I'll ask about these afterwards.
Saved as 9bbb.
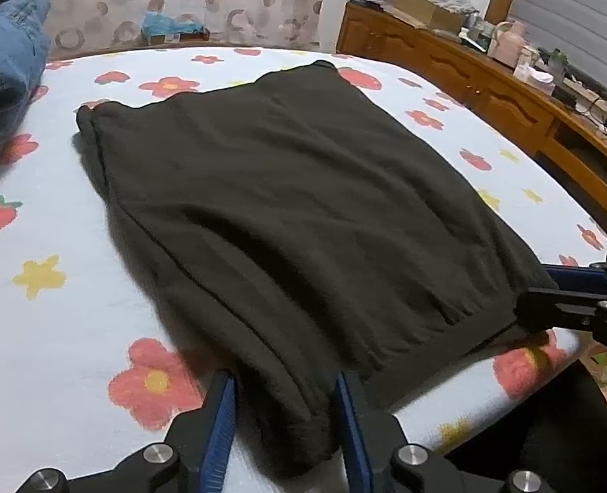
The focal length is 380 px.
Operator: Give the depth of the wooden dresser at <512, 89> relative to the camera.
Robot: About 127.5 cm
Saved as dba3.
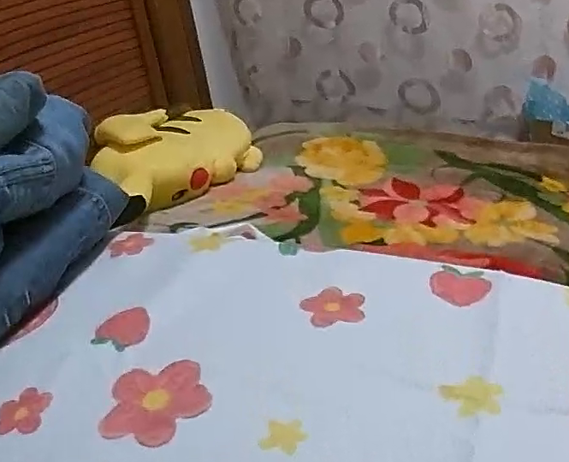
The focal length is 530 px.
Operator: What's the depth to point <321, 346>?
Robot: About 22.7 cm
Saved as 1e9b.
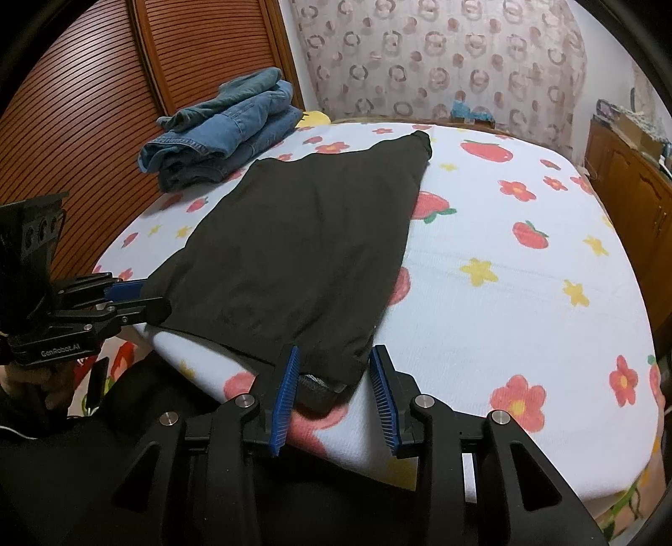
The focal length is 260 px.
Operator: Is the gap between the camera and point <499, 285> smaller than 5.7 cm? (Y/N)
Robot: N
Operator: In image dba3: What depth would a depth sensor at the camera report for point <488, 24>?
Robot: About 179.7 cm
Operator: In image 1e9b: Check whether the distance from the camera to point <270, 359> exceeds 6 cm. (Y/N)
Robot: Y
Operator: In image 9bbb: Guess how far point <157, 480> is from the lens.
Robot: About 6.3 cm
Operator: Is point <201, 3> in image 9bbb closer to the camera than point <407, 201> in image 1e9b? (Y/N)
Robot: N
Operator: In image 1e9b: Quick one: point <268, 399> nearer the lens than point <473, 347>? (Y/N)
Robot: Y
